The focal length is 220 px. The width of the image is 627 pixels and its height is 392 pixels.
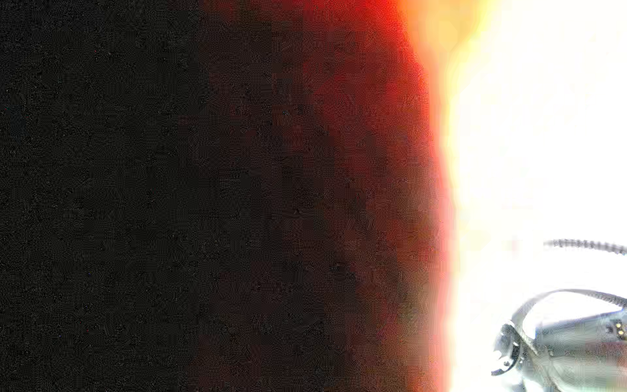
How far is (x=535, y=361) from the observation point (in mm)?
180

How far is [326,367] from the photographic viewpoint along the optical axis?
5.3cm

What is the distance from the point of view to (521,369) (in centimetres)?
18.6

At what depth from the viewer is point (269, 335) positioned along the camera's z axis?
0.046m

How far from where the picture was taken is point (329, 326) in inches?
2.07

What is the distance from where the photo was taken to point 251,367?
1.77 inches
